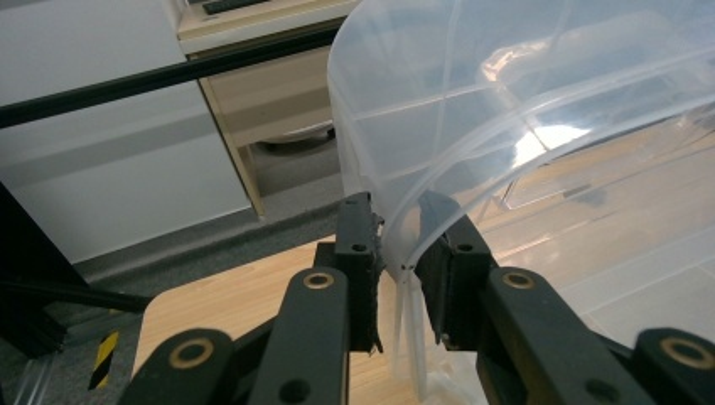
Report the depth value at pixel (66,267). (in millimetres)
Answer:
1120 mm
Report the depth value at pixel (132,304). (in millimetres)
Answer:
1181 mm
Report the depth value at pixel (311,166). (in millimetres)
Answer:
1816 mm
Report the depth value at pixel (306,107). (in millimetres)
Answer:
1381 mm
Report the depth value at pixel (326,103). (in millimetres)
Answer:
1399 mm
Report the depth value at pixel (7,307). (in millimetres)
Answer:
1025 mm
